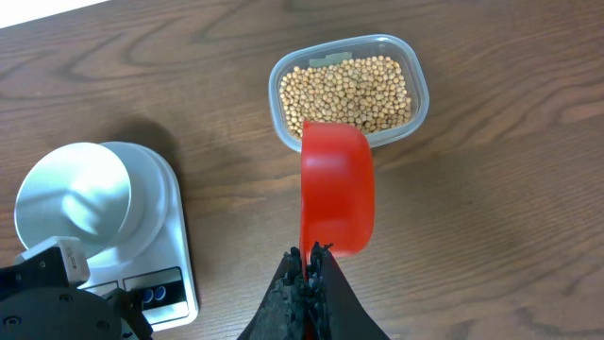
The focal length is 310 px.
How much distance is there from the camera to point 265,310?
0.067 m

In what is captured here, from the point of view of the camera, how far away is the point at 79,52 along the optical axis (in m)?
0.435

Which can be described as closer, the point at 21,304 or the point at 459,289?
the point at 21,304

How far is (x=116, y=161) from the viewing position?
1.000 feet

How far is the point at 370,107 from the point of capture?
0.333m

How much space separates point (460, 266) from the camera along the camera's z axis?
0.337 meters

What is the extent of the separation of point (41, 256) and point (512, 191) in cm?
46.2

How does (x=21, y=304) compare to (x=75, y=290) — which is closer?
(x=21, y=304)

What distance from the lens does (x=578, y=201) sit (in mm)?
345

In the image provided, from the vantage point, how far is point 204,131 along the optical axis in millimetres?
394

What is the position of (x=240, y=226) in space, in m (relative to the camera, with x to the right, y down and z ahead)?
(-0.070, 0.068, 0.363)

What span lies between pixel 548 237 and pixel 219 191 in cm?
38.1

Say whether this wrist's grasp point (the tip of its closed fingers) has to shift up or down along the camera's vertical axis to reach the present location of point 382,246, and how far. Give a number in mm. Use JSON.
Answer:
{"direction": "down", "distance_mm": 54}

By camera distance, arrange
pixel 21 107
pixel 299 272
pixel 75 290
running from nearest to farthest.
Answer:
pixel 299 272 → pixel 75 290 → pixel 21 107

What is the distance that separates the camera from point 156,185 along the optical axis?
34.0 cm

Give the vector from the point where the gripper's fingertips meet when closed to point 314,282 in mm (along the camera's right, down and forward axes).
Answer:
(4, -6, -18)

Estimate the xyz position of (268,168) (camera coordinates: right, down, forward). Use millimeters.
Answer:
(-37, 0, 377)

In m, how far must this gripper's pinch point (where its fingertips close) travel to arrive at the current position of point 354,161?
0.048

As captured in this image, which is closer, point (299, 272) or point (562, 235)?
point (299, 272)

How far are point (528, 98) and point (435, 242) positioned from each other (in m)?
0.217

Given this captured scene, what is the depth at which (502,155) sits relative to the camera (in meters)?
0.363

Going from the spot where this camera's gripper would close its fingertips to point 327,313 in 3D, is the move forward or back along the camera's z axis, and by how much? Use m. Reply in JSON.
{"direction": "back", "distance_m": 0.033}

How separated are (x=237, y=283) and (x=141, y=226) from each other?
123mm

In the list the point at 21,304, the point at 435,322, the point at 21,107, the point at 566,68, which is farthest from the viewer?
the point at 21,107

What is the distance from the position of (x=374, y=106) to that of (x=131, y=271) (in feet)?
1.064

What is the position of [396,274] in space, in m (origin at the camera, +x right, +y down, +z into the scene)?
(0.109, 0.118, 0.340)

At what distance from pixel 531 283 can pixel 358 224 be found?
13.06 inches
